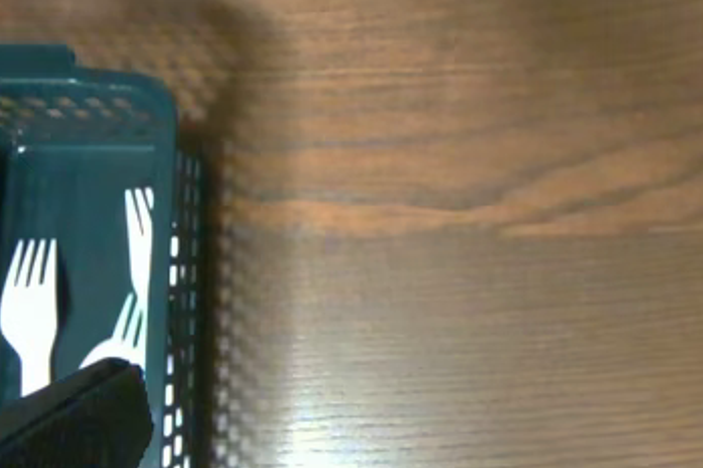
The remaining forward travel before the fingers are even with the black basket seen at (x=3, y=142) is 22 cm.
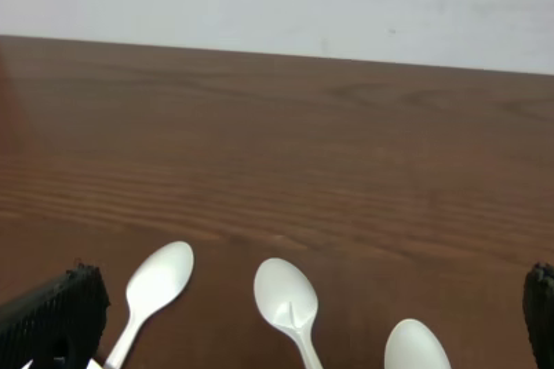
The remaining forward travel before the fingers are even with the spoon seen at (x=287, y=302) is 13 cm.
